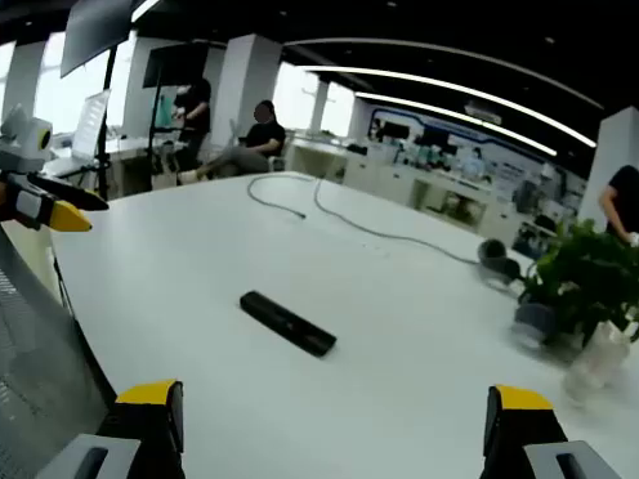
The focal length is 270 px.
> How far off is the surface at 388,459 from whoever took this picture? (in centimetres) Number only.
19.5
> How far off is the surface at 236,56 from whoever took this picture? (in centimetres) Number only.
318.7
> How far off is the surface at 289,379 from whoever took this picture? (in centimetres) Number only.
27.8
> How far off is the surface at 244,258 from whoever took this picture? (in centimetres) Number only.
51.1
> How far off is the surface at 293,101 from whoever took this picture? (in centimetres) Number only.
494.6
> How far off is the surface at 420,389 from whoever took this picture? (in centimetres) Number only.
28.5
